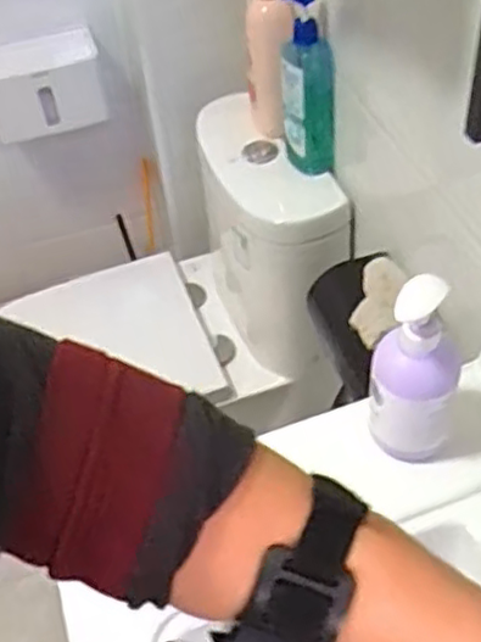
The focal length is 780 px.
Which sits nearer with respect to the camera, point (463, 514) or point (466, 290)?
point (463, 514)

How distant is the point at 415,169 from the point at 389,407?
58.6cm

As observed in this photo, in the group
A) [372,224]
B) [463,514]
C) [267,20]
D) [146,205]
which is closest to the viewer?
[463,514]

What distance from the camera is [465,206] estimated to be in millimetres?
1172

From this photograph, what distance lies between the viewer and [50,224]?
161.7 centimetres

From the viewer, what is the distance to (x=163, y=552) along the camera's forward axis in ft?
0.930

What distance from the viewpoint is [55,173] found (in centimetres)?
149.2

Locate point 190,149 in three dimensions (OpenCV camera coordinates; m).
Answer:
(-0.095, -0.332, 1.491)

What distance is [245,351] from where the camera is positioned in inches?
54.88

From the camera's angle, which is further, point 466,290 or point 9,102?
point 9,102

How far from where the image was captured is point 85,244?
168.0 cm

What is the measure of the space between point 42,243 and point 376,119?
81.8cm

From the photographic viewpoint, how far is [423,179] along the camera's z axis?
116.7cm

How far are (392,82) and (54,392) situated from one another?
0.955 metres

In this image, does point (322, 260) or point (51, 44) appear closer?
point (322, 260)

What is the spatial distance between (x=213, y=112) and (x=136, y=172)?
32.6 centimetres

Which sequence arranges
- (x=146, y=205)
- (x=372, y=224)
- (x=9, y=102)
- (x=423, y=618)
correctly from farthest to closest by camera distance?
(x=146, y=205), (x=9, y=102), (x=372, y=224), (x=423, y=618)

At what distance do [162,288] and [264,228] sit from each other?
1.119 ft

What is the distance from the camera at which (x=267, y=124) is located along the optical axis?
122.6 cm

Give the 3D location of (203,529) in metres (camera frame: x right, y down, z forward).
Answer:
(-0.013, 0.073, 0.279)

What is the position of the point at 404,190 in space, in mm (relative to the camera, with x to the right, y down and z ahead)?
(253, -201, 1172)

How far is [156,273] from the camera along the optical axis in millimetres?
1391

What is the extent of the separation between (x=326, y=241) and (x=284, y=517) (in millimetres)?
830
